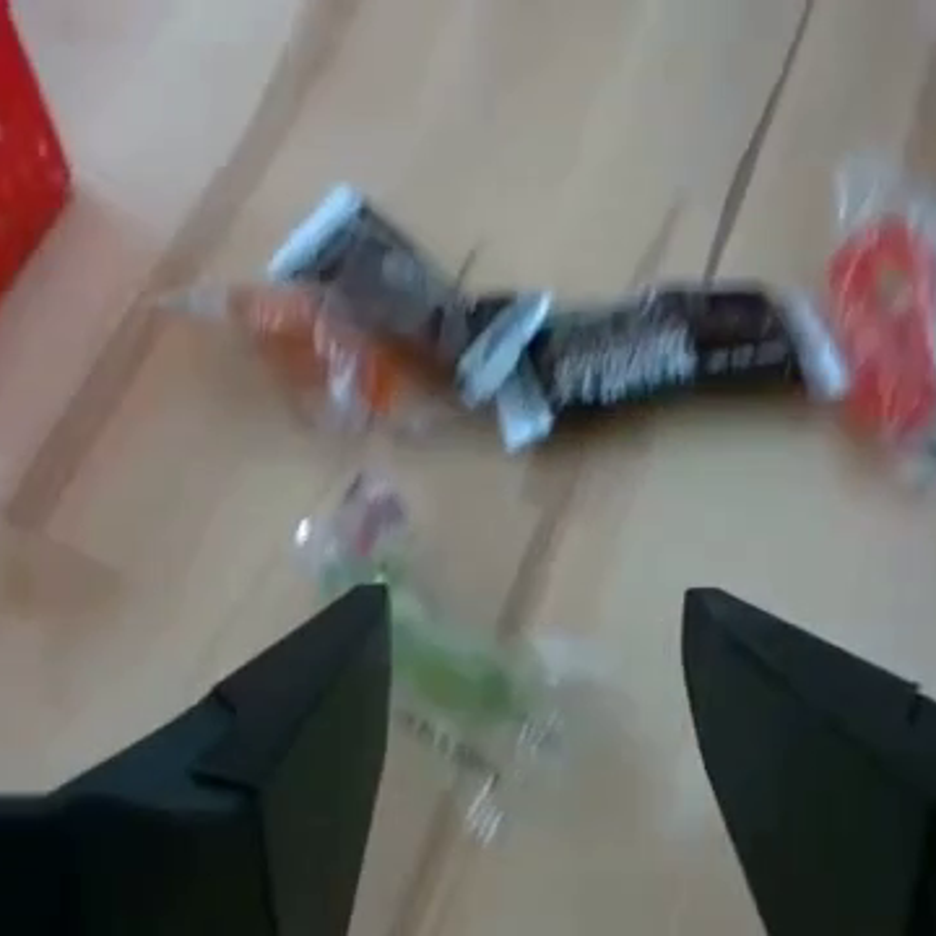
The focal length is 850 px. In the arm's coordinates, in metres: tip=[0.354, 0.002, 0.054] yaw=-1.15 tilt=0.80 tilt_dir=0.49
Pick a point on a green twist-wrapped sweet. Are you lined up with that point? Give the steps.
Green twist-wrapped sweet: at (453, 682)
Spot straight below the gripper: (536, 706)
Error right in the picture ~ -0.016 m
Error up in the picture ~ 0.005 m
Picture right, in the arm's axes = (cos(yaw), sin(yaw)) = (cos(-1.15), sin(-1.15)) = (0.408, -0.913)
Picture up, in the arm's axes = (-sin(yaw), cos(yaw)) = (0.913, 0.408)
Move = error right * picture right + error up * picture up = -0.016 * (0.408, -0.913) + 0.005 * (0.913, 0.408) = (-0.002, 0.017) m
Target = tip + move = (0.354, 0.002) + (-0.002, 0.017) = (0.352, 0.019) m
Distance to move = sqrt((-0.002)**2 + 0.017**2) = 0.017 m
Lined up (within 0.02 m)? 0.017 < 0.02, so yes
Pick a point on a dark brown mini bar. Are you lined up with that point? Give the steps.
Dark brown mini bar: at (666, 339)
Spot straight below the gripper: (536, 706)
Error right in the picture ~ 0.029 m
Error up in the picture ~ 0.070 m
Picture right, in the arm's axes = (cos(yaw), sin(yaw)) = (cos(-1.15), sin(-1.15)) = (0.408, -0.913)
Picture up, in the arm's axes = (-sin(yaw), cos(yaw)) = (0.913, 0.408)
Move = error right * picture right + error up * picture up = 0.029 * (0.408, -0.913) + 0.070 * (0.913, 0.408) = (0.076, 0.002) m
Target = tip + move = (0.354, 0.002) + (0.076, 0.002) = (0.430, 0.004) m
Distance to move = sqrt(0.076**2 + 0.002**2) = 0.076 m
Lined up (within 0.02 m)? 0.076 >= 0.02, so no
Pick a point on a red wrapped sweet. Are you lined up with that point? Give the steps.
Red wrapped sweet: at (903, 308)
Spot straight below the gripper: (536, 706)
Error right in the picture ~ 0.079 m
Error up in the picture ~ 0.076 m
Picture right, in the arm's axes = (cos(yaw), sin(yaw)) = (cos(-1.15), sin(-1.15)) = (0.408, -0.913)
Picture up, in the arm's axes = (-sin(yaw), cos(yaw)) = (0.913, 0.408)
Move = error right * picture right + error up * picture up = 0.079 * (0.408, -0.913) + 0.076 * (0.913, 0.408) = (0.102, -0.041) m
Target = tip + move = (0.354, 0.002) + (0.102, -0.041) = (0.456, -0.039) m
Distance to move = sqrt(0.102**2 + (-0.041)**2) = 0.110 m
Lined up (within 0.02 m)? 0.110 >= 0.02, so no
